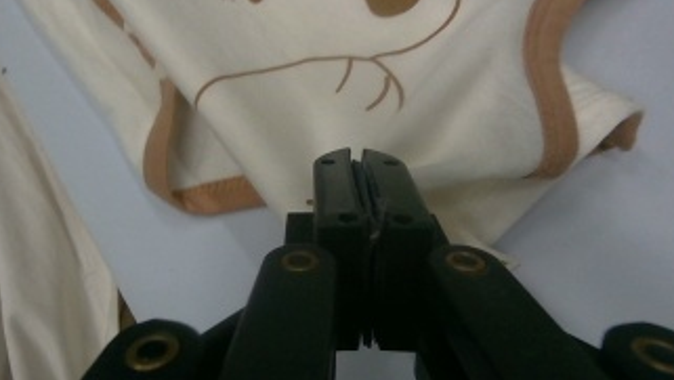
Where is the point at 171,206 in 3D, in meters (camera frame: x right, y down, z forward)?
(-0.052, 0.005, 0.140)

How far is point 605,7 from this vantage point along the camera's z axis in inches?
6.44

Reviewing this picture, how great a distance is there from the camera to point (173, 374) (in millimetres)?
53

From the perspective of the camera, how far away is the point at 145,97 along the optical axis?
0.498 ft

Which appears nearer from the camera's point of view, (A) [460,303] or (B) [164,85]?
(A) [460,303]

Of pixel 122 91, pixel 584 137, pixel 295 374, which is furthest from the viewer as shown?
pixel 122 91

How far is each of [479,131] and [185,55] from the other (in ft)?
0.315

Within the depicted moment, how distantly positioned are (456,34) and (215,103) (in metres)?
0.084

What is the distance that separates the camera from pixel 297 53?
155mm

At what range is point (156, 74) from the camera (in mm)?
153

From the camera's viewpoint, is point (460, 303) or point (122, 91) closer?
point (460, 303)

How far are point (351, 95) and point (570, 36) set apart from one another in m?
0.081

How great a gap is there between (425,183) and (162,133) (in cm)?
8.4

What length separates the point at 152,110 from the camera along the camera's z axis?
150 millimetres

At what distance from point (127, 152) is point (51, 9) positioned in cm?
7.9

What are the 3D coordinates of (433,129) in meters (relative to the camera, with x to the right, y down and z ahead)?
(0.027, -0.017, 0.129)

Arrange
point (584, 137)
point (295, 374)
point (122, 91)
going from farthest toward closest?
point (122, 91) → point (584, 137) → point (295, 374)

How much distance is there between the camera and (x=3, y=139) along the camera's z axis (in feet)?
0.591

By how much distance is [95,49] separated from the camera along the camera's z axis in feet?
0.534

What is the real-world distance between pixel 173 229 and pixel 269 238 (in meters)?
0.031

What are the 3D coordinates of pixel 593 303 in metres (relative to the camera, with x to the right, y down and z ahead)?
(0.068, 0.030, 0.127)

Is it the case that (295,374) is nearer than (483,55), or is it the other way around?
(295,374)

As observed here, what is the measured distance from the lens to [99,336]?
16.4 cm
